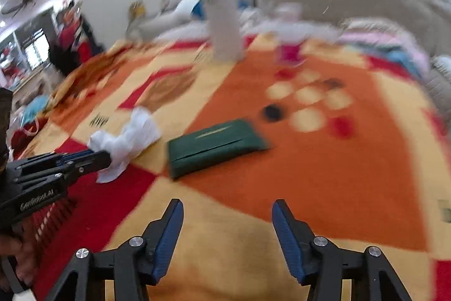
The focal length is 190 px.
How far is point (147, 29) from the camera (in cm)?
132.9
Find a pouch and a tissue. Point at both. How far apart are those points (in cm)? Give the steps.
Pouch: pixel (214, 143), depth ≈ 17.4 cm
Tissue: pixel (129, 136), depth ≈ 17.8 cm
Difference in the image plane ≈ 8.7 cm
Depth difference = 17.8 - 17.4 = 0.4 cm
Distance = sqrt(difference in the image plane^2 + depth difference^2) = sqrt(8.7^2 + 0.4^2) = 8.7 cm
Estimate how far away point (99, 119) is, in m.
0.291
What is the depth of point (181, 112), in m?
0.240
